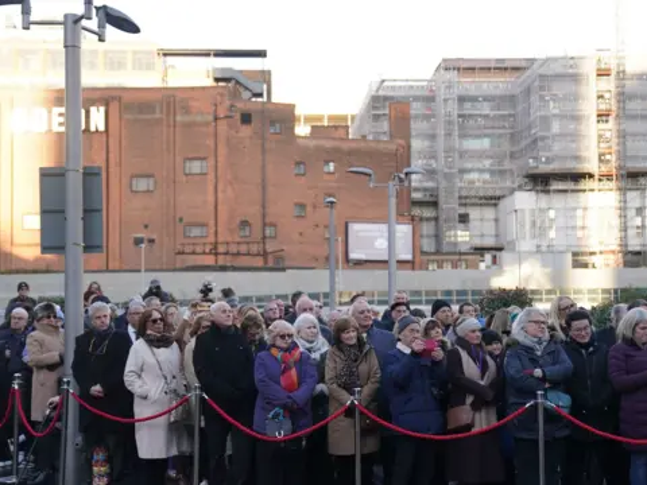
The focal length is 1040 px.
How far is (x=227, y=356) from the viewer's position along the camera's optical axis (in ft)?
35.8

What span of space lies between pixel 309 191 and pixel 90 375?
59.4 metres

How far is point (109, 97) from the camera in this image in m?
63.9

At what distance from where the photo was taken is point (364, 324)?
40.4 feet

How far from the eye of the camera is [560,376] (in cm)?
970

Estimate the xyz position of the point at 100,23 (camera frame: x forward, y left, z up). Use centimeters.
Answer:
(1183, 253, 248)

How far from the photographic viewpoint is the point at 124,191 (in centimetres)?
6444

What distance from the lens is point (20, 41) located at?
248 ft

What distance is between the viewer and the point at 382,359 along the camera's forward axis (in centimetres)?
1130

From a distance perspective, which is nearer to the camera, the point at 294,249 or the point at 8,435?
the point at 8,435

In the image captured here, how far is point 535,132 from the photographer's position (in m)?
78.1

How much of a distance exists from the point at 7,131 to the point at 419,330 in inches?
2292

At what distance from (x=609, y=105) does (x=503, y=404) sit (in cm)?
7204

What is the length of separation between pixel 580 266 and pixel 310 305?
66723mm

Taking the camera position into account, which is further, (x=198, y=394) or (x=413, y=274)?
(x=413, y=274)

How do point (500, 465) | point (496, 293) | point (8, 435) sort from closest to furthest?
point (500, 465)
point (8, 435)
point (496, 293)

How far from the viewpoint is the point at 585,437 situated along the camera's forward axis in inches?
399

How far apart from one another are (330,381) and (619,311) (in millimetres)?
4661

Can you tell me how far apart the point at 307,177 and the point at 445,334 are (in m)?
57.3

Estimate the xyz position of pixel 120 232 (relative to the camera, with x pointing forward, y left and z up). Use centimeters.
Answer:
(6431, 1249, 62)

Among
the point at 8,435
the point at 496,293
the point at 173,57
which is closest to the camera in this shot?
the point at 8,435

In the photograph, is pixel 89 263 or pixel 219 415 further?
pixel 89 263

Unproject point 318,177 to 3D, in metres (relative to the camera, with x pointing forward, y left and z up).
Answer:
(70.69, 0.32, 4.43)
